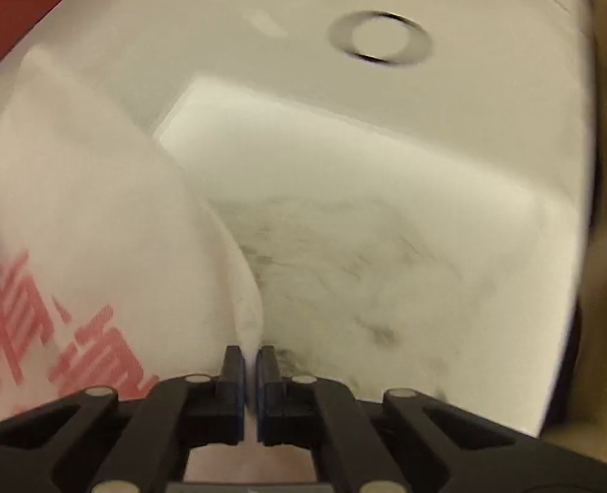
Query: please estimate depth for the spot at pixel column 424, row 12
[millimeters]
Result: roughly 262 mm
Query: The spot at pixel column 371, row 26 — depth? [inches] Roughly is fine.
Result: roughly 10 in
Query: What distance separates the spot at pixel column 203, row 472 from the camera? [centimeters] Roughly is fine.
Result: roughly 15 cm
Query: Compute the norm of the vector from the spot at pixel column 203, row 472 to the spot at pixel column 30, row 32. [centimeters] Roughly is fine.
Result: roughly 36 cm
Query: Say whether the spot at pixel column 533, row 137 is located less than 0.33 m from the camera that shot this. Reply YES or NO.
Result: YES
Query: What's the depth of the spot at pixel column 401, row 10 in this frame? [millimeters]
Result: roughly 263 mm
